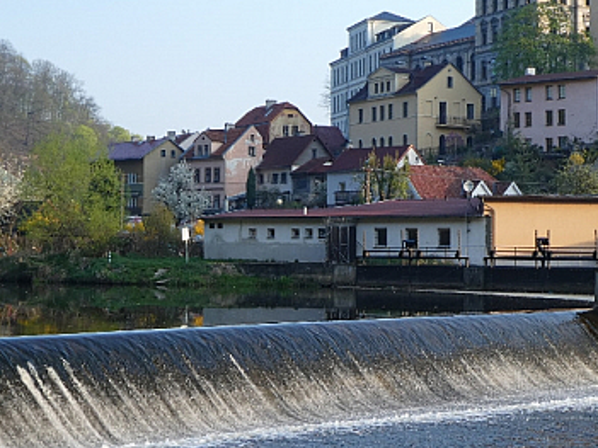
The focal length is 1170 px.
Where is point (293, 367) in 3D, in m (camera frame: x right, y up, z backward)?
(-0.09, -2.52, -20.59)

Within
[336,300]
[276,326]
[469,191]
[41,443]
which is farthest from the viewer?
[469,191]

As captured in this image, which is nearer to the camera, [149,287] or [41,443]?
[41,443]

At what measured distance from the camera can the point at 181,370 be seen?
19.1 m

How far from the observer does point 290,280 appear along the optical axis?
54789mm

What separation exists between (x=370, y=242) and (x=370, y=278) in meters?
4.89

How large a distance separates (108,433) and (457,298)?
27.5 meters

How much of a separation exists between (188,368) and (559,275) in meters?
26.7

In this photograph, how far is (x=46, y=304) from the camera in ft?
150

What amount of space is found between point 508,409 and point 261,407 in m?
4.61

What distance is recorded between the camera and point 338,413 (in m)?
19.8

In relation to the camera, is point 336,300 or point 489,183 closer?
point 336,300

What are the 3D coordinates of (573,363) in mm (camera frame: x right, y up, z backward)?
(5841, -2976, -24539)

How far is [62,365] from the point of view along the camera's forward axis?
17838 millimetres

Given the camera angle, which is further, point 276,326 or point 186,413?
point 276,326

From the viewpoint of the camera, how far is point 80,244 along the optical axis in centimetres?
6758

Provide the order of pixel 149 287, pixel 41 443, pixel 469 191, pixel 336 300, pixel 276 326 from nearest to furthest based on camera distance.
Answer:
pixel 41 443, pixel 276 326, pixel 336 300, pixel 149 287, pixel 469 191

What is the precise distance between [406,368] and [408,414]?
2194mm

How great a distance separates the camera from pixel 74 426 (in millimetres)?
16769

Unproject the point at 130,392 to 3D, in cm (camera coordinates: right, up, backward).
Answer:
(-259, -259, -1812)

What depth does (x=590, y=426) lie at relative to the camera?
18.6 meters

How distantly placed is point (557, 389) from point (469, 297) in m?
20.5

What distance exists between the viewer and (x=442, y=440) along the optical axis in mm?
17622
